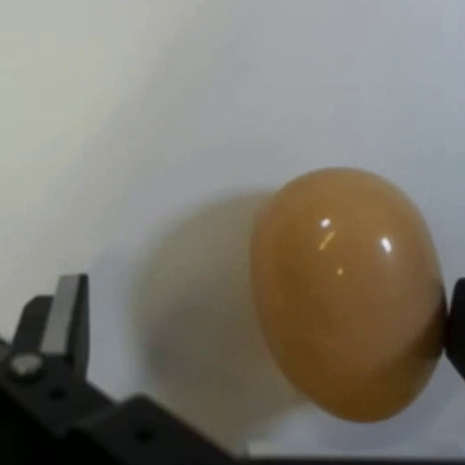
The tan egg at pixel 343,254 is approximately 4 cm in width.
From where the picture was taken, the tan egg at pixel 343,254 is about 15 cm away.
